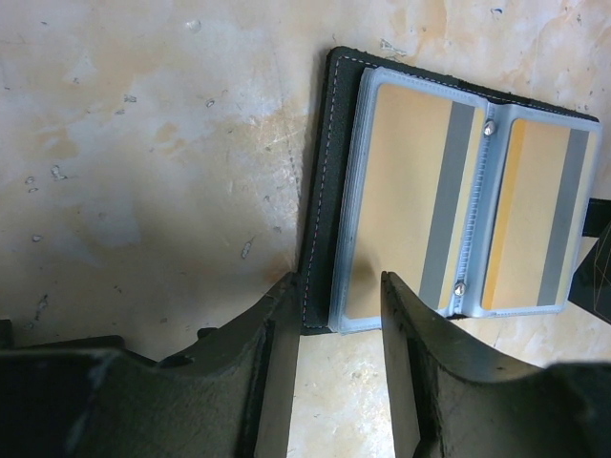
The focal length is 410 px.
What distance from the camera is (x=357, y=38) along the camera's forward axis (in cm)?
14.4

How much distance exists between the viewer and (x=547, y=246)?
0.617 feet

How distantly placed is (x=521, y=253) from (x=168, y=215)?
6.02 inches

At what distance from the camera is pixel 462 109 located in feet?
0.510

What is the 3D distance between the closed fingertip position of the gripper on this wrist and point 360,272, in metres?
0.010

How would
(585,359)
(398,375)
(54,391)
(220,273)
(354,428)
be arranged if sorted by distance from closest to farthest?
(54,391)
(398,375)
(220,273)
(354,428)
(585,359)

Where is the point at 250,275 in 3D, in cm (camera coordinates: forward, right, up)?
(14.7, -1.9, -1.6)

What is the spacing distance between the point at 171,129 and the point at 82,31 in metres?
0.032

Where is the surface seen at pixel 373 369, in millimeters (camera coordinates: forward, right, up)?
(179, 30, -62)

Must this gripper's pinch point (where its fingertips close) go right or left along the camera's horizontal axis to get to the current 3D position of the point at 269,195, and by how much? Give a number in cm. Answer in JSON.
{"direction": "left", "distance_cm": 2.5}

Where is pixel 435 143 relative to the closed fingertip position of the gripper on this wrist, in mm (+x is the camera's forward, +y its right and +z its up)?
(5, 37, 52)

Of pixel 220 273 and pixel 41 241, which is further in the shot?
pixel 220 273

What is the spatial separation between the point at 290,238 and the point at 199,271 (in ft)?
0.109

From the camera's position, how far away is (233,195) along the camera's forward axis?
0.139 meters

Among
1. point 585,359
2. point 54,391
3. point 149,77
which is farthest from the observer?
point 585,359

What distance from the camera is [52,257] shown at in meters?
0.123

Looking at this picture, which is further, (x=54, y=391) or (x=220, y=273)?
(x=220, y=273)

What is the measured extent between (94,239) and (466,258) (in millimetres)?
142

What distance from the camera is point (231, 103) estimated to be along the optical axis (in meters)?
0.132

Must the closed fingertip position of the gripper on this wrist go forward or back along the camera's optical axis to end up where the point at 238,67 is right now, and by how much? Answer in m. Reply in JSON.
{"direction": "back", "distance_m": 0.018}

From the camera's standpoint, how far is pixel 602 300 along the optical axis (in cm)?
19.0

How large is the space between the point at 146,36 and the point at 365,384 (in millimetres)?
153

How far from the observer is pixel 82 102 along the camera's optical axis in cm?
11.7

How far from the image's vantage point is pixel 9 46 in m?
0.109

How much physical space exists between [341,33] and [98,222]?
9.9cm

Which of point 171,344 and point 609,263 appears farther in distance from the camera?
point 609,263

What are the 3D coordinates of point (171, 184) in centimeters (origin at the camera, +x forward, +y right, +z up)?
(13.0, -4.1, 1.4)
